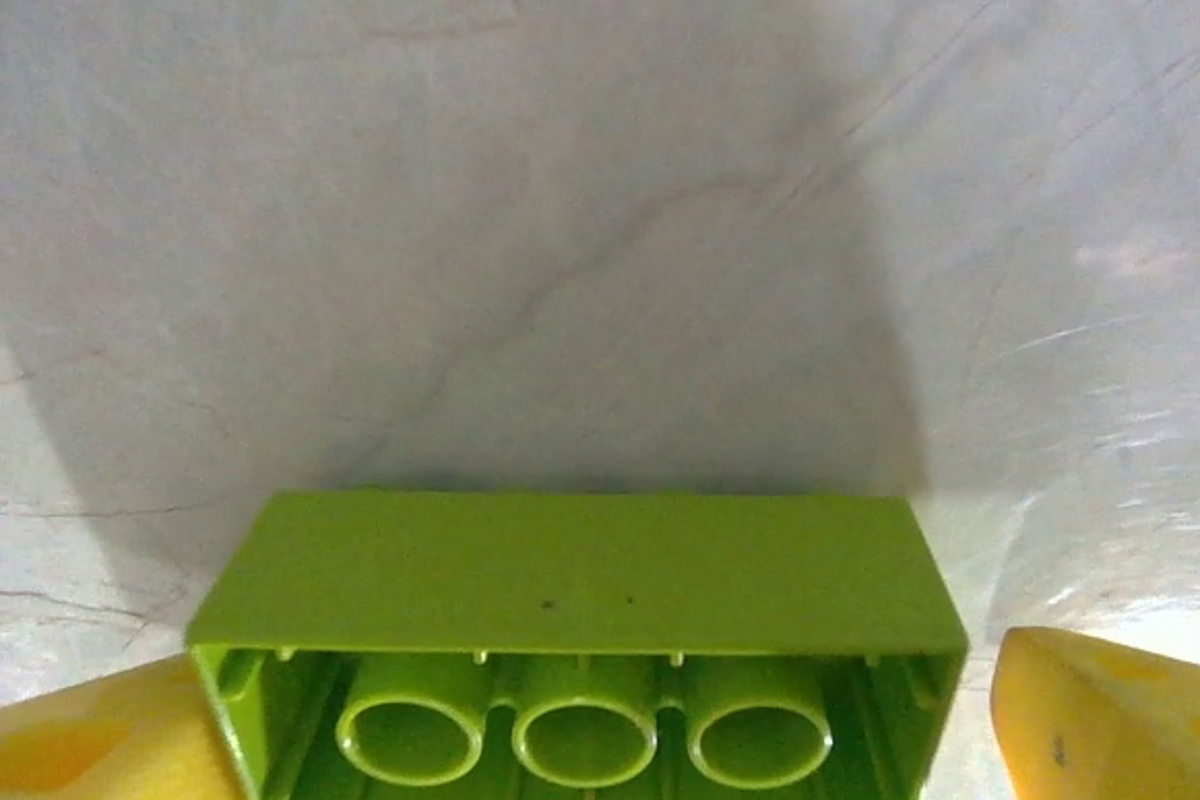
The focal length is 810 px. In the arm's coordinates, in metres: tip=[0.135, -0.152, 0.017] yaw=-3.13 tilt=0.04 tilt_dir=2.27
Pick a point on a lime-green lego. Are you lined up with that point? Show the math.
Lime-green lego: at (649, 674)
Where the gripper would land: (656, 673)
Gap right in the image ≈ -0.001 m
Gap up in the image ≈ 0.014 m
Image right, in the arm's axes = (cos(yaw), sin(yaw)) = (cos(-3.13), sin(-3.13)) = (-1.000, -0.012)
Image up, in the arm's axes = (-sin(yaw), cos(yaw)) = (0.012, -1.000)
Move = gap right × image right + gap up × image up = -0.001 × (-1.000, -0.012) + 0.014 × (0.012, -1.000) = (0.001, -0.014) m
Target = tip + move = (0.135, -0.152) + (0.001, -0.014) = (0.136, -0.166) m
Distance to move = √(0.001² + (-0.014)²) = 0.014 m
Lined up (within 0.02 m)? 0.014 < 0.02, so yes
